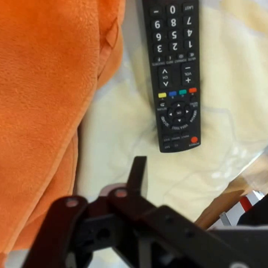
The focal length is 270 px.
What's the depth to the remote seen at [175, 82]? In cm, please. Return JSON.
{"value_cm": 27.7}
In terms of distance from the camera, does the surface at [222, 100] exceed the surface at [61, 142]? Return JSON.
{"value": true}
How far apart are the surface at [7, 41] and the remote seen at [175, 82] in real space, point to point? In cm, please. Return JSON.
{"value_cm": 15.0}
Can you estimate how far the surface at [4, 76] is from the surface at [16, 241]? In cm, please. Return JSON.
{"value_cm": 19.6}
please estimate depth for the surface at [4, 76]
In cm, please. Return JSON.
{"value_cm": 22.8}
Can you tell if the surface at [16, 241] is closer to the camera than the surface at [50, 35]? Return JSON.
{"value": false}
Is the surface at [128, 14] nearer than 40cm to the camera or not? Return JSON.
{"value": true}
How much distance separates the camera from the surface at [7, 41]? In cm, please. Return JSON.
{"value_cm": 21.5}
